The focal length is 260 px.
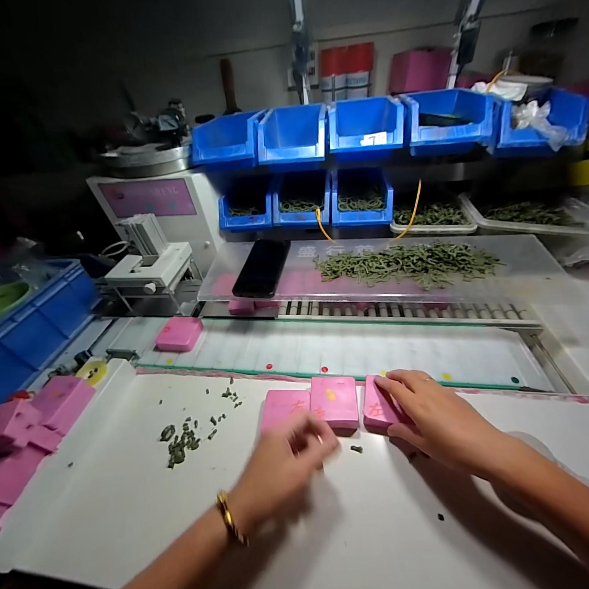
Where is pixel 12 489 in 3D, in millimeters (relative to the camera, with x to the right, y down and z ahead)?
(-329, 228, 302)

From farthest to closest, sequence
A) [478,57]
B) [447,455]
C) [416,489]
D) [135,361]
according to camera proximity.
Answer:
[478,57] → [135,361] → [416,489] → [447,455]

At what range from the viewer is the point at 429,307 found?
0.518 m

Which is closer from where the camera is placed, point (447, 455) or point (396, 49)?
point (447, 455)

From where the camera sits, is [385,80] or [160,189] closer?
[160,189]

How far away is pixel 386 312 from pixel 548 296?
29.4 cm

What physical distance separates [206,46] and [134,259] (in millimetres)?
583

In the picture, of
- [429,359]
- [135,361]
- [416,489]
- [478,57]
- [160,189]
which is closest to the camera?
[416,489]

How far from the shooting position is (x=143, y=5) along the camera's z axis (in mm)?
562

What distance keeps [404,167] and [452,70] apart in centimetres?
18.6

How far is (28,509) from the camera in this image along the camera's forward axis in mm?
307

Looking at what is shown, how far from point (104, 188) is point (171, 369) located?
0.407 m

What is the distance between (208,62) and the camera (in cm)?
68.5

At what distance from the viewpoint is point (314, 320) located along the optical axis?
1.698ft

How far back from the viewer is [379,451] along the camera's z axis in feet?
1.127

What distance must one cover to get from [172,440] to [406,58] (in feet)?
3.035

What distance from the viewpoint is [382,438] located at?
1.156 ft

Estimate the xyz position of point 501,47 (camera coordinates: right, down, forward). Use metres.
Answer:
(0.500, -0.597, 0.625)

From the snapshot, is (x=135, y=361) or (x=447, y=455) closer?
(x=447, y=455)

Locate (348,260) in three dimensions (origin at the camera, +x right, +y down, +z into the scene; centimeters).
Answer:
(9.6, -6.1, 46.5)

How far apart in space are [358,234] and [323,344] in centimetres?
40.1

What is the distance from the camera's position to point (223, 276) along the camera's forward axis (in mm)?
587

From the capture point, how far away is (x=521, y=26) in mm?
598
